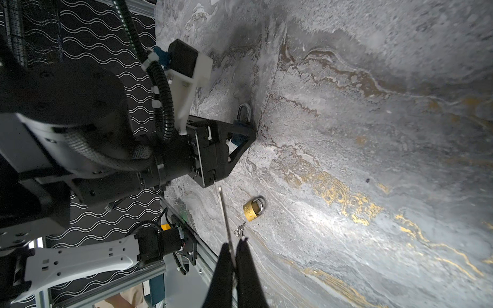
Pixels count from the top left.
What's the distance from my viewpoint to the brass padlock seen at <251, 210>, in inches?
10.5 inches
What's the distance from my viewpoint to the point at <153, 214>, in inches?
30.3 inches
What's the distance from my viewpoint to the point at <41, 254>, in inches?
11.3 inches
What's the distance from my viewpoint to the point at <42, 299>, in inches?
20.9 inches
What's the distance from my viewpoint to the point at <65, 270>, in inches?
12.0 inches
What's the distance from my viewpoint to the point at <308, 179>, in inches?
8.0 inches
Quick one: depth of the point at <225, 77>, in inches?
12.4 inches
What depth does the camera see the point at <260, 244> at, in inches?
10.8 inches
